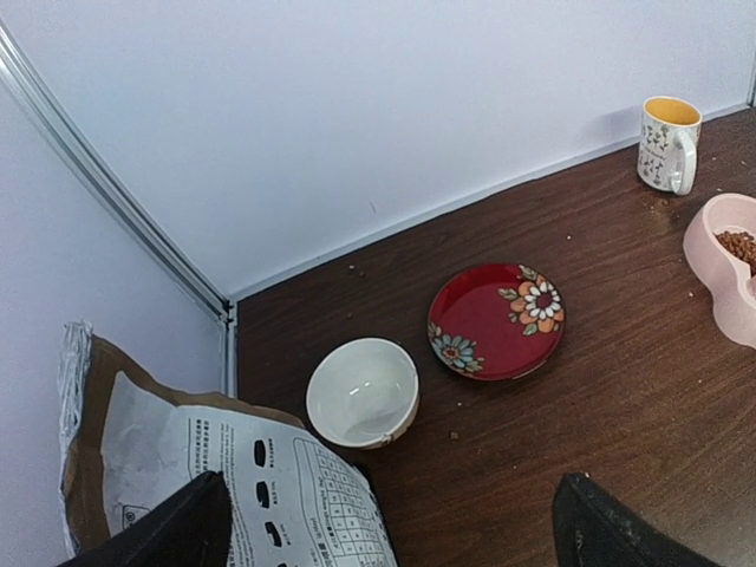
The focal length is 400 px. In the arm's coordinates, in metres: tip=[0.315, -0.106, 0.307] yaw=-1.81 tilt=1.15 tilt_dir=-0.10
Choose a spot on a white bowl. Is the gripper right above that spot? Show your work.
White bowl: pixel (363, 390)
Where the gripper would land: (486, 551)
Gap right in the image ≈ -0.115 m
Gap up in the image ≈ 0.175 m
Image right, in the arm's axes = (cos(yaw), sin(yaw)) = (cos(-1.81), sin(-1.81)) = (-0.237, -0.972)
Image up, in the arm's axes = (-sin(yaw), cos(yaw)) = (0.972, -0.237)
Move = gap right × image right + gap up × image up = -0.115 × (-0.237, -0.972) + 0.175 × (0.972, -0.237) = (0.197, 0.070) m
New position = tip + move = (0.315, -0.106) + (0.197, 0.070) = (0.512, -0.036) m
Length of the move = √(0.197² + 0.070²) = 0.209 m
Lined up (within 0.02 m)? 0.209 ≥ 0.02, so no
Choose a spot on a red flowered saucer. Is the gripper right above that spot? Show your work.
Red flowered saucer: pixel (497, 318)
Where the gripper would land: (486, 551)
Gap right in the image ≈ 0.040 m
Gap up in the image ≈ 0.250 m
Image right, in the arm's axes = (cos(yaw), sin(yaw)) = (cos(-1.81), sin(-1.81)) = (-0.237, -0.972)
Image up, in the arm's axes = (-sin(yaw), cos(yaw)) = (0.972, -0.237)
Move = gap right × image right + gap up × image up = 0.040 × (-0.237, -0.972) + 0.250 × (0.972, -0.237) = (0.234, -0.098) m
New position = tip + move = (0.315, -0.106) + (0.234, -0.098) = (0.549, -0.204) m
Length of the move = √(0.234² + (-0.098)²) = 0.254 m
Lined up (within 0.02 m)? 0.254 ≥ 0.02, so no
